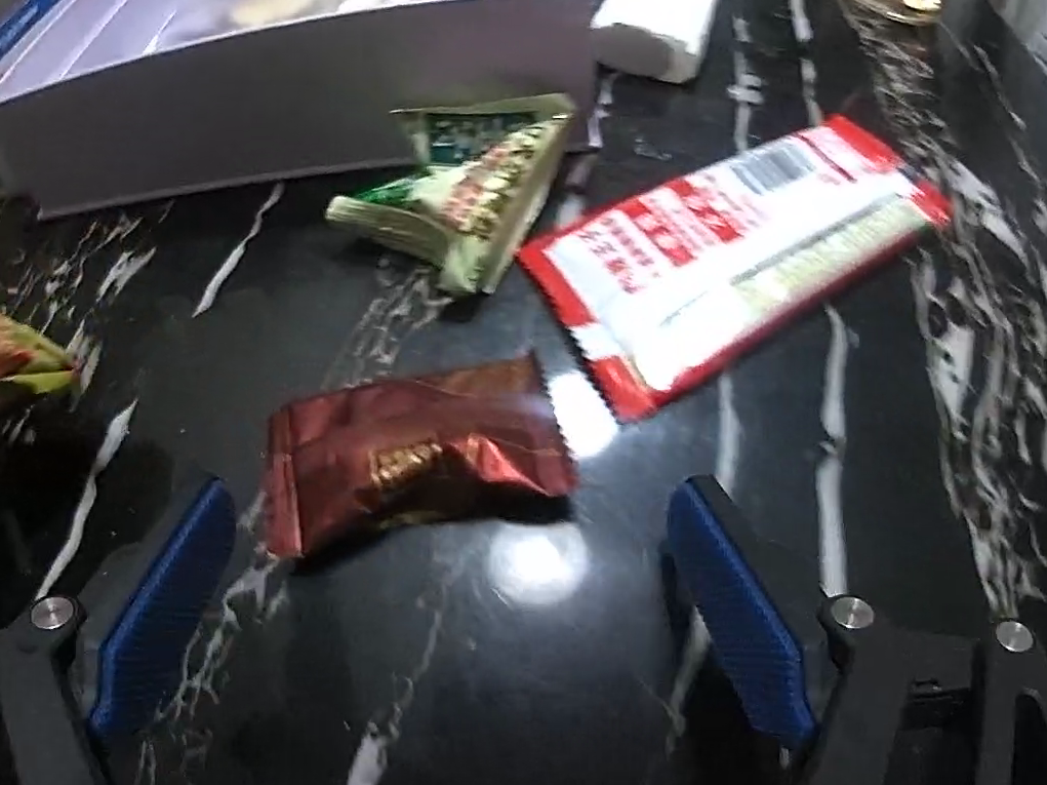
- Suppose the frame were flipped horizontally; would the green packet @ x=462, y=218 then be rightward of the long red-and-white packet @ x=684, y=273?
- yes
- After a 90-degree clockwise rotation of the image, is the green packet @ x=462, y=218 positioned below or above the long red-and-white packet @ x=684, y=273?
- above
